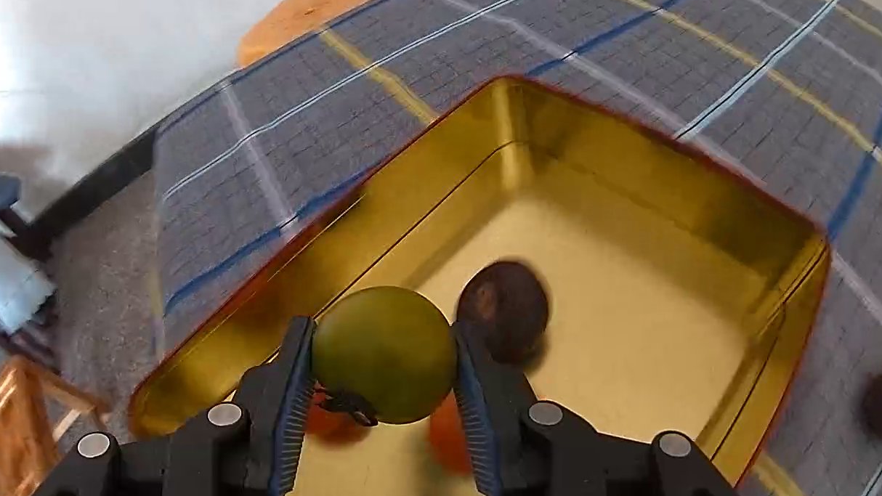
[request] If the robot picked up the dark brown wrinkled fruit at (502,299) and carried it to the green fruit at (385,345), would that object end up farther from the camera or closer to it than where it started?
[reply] Closer.
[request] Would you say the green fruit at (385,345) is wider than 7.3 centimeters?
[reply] No.
